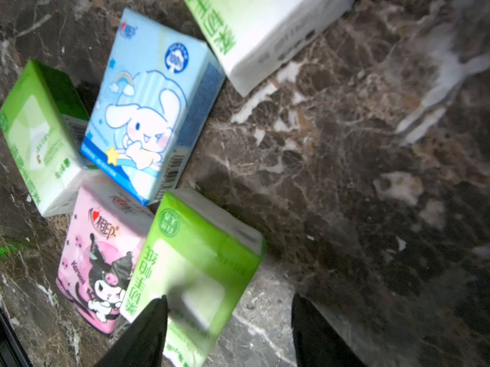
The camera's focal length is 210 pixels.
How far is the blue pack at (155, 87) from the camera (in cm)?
9.2
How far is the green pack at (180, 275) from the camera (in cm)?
9.1
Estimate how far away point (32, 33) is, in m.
0.156
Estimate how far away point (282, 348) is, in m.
0.111
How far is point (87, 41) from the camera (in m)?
0.138
